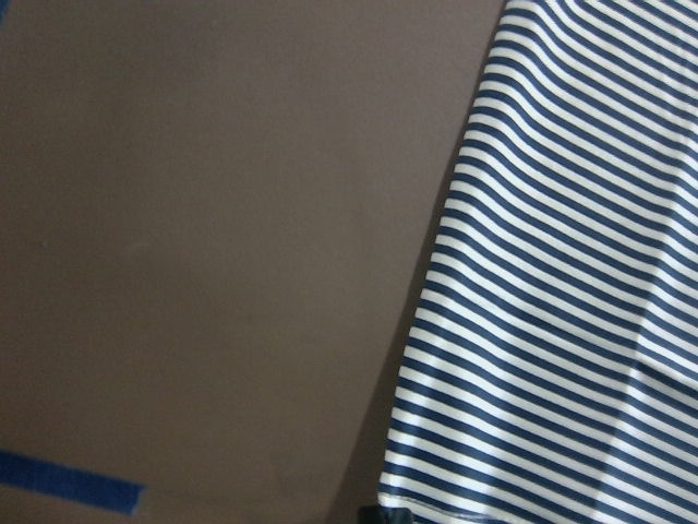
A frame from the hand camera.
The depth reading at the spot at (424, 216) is 18 cm.
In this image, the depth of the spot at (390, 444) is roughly 17 cm.
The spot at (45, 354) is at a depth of 16 cm.
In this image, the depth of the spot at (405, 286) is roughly 18 cm.
